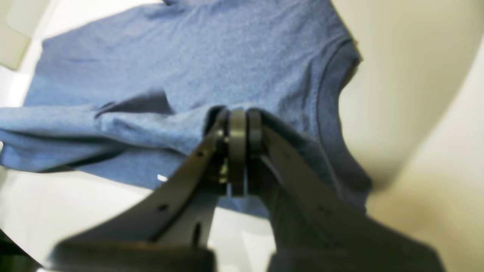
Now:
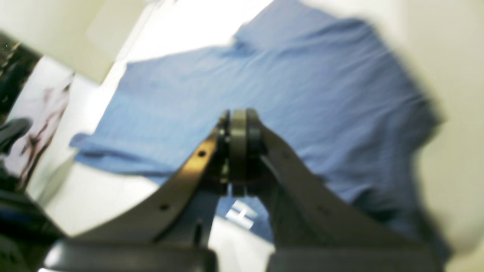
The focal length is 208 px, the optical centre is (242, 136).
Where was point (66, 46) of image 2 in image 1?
out of view
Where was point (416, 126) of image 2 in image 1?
[340, 68]
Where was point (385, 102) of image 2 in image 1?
[312, 48]
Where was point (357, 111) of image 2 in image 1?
[288, 60]
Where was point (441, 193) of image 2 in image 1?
[364, 128]
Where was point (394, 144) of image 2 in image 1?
[322, 88]
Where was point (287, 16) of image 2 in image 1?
out of view
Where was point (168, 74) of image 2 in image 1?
[91, 47]
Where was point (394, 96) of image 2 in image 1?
[321, 40]
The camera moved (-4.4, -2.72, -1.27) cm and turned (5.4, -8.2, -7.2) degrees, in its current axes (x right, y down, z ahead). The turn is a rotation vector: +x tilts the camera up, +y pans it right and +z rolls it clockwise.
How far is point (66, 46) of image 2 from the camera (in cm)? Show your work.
In image 1: out of view, so can't triangulate
Depth by eye: about 56.5 cm
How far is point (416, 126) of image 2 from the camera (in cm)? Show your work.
In image 1: (340, 68)
Lens distortion: small
With the camera's turn undone = (340, 68) rotated by (-5.4, 8.2, 7.2) degrees = (384, 100)
Shift in x = 384 - 416 = -32 px
Pixels from centre = 384 - 242 = 142 px
Depth = (focal length * move right - pixels from centre * move ahead) / shift = (208 * (-4.4) - 142 * (-1.27)) / (-32) = (-915.2 - (-180.34)) / (-32) = -734.86 / (-32) = 23.0 cm
